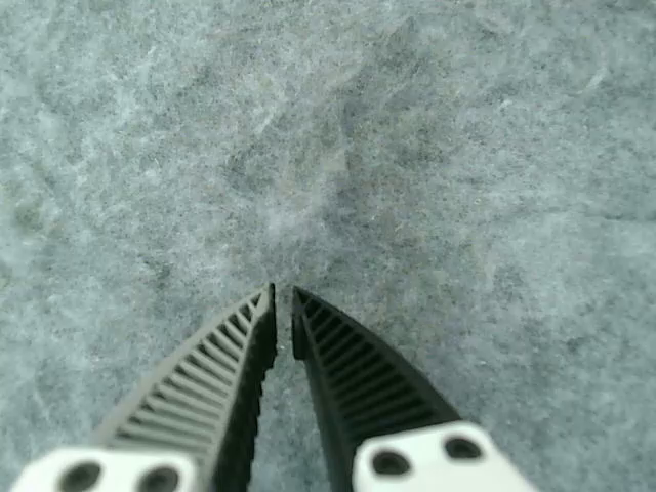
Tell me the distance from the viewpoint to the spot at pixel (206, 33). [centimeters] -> approximately 15.8 centimeters
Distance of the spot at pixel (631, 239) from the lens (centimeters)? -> approximately 14.5 centimeters
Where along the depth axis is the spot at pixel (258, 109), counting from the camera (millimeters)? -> approximately 153 millimeters
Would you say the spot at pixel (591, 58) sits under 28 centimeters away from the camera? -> yes
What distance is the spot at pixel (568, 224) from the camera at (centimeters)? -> approximately 14.6 centimeters
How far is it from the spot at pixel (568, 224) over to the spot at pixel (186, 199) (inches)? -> approximately 4.8 inches
